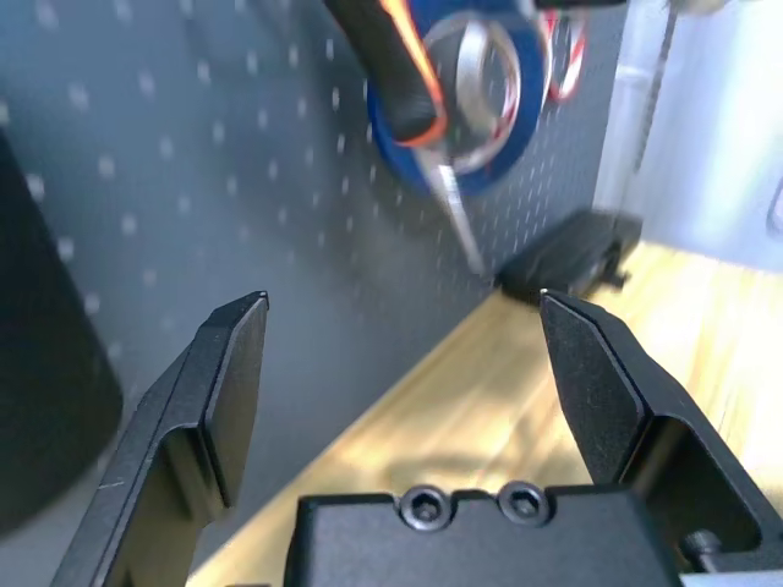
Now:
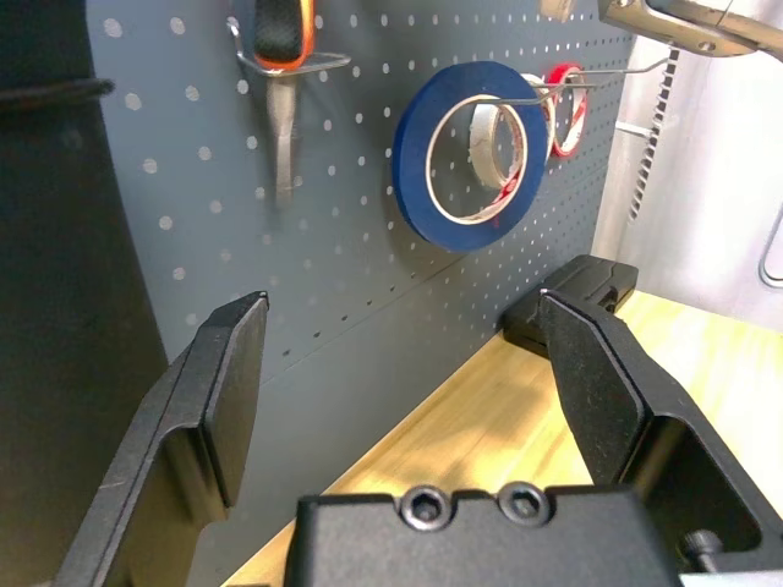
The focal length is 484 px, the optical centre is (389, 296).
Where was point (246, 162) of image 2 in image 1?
[198, 96]
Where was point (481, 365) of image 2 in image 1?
[479, 324]
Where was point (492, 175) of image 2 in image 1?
[483, 117]
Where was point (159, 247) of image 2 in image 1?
[100, 196]
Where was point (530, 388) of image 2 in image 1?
[530, 348]
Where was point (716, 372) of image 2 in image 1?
[724, 324]
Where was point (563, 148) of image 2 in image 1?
[561, 89]
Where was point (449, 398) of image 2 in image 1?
[446, 359]
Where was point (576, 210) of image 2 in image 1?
[576, 161]
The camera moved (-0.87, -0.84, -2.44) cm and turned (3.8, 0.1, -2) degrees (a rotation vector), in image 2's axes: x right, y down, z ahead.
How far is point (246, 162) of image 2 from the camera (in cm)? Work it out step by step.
Same point in image 1: (198, 96)
Lens distortion: small
Corrected for the turn = (198, 96) rotated by (-3.8, -0.1, 2) degrees = (208, 126)
Disparity in x = 208 - 246 = -38 px
Pixels from centre = 208 - 389 = -181 px
Depth = (focal length * move right - pixels from centre * move ahead) / disparity = (484 * (-0.87) - (-181) * (-2.44)) / (-38) = (-421.08 - 441.64) / (-38) = -862.72 / (-38) = 22.7 cm
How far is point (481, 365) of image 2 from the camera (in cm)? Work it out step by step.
Same point in image 1: (479, 324)
Lens distortion: small
Corrected for the turn = (479, 324) rotated by (-3.8, -0.1, 2) degrees = (477, 359)
Disparity in y = 359 - 365 = -6 px, too small to triangulate
Depth ≈ 51.9 cm
